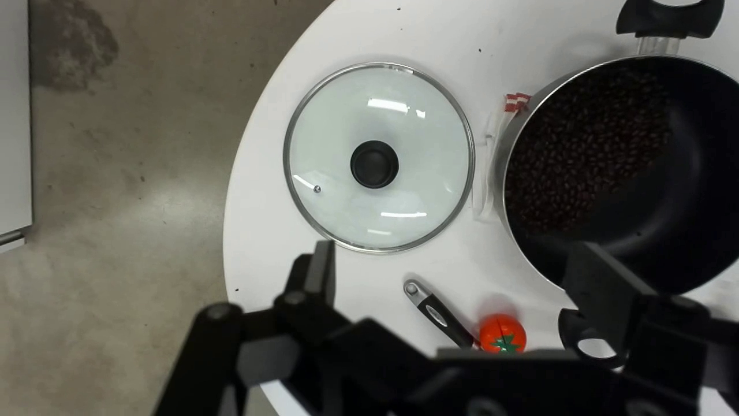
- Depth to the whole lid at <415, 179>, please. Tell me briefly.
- Estimated at 21.7 inches.
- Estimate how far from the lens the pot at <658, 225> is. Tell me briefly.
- Around 19.3 inches.
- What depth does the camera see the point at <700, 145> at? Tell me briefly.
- I'd say 17.9 inches.
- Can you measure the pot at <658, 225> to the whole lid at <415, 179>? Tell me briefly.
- Close to 11.3 inches.
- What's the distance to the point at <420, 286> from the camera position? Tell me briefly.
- The camera is 22.7 inches from the point at <420, 286>.
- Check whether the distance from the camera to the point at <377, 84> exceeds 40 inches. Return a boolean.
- False
